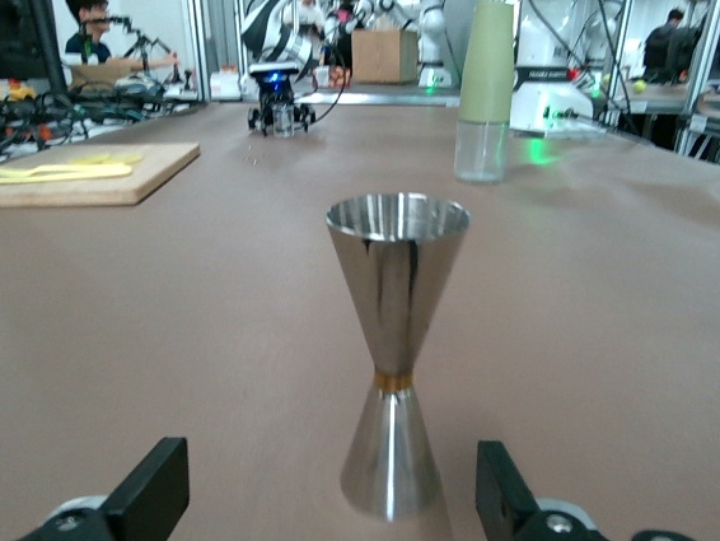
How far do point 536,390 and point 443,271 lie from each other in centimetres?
14.4

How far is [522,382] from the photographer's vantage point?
27.0cm

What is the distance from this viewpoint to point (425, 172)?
75.7 centimetres

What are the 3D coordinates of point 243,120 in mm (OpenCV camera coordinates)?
(-322, -417, 1361)

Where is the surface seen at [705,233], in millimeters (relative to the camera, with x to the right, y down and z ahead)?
(357, -38, 500)

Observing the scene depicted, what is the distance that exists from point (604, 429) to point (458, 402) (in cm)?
7.0

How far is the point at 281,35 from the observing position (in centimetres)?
106.6

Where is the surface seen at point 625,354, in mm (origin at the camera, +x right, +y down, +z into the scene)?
(161, 51, 296)

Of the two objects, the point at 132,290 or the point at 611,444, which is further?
the point at 132,290

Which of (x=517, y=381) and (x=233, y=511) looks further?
(x=517, y=381)

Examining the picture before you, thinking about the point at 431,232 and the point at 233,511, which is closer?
the point at 431,232

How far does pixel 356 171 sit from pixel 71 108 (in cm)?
84.5

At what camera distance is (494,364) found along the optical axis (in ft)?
0.938

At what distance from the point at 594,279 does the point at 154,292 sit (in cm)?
34.6

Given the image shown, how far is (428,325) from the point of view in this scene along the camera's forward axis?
16.9 centimetres

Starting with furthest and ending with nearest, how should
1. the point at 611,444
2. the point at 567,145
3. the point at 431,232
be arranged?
1. the point at 567,145
2. the point at 611,444
3. the point at 431,232

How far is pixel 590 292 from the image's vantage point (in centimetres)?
37.4

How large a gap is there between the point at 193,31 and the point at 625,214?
1.699 m

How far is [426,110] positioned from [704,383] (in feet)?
5.062

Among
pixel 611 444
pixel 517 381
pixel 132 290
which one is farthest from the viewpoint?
pixel 132 290

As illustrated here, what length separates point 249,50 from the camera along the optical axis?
1.067 metres

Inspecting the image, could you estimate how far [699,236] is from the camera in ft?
1.614

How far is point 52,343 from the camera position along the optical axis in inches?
11.96
